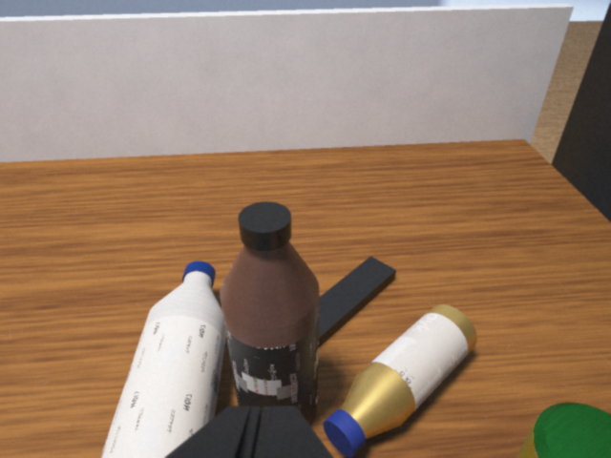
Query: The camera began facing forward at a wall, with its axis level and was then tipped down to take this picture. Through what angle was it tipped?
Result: 37°.
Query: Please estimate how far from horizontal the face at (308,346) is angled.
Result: 90°.
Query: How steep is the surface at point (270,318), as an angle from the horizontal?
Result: 64°.
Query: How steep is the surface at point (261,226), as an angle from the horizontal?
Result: 0°.
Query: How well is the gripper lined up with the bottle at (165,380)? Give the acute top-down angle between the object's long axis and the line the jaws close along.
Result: 89°.
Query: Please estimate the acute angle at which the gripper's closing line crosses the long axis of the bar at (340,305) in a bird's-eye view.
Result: 47°.
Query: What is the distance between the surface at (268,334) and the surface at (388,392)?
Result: 5 inches.
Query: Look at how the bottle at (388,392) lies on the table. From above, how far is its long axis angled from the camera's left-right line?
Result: 43°.
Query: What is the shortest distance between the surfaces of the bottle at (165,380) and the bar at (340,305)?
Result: 2 inches.
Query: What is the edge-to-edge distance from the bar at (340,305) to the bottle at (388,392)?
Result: 2 inches.
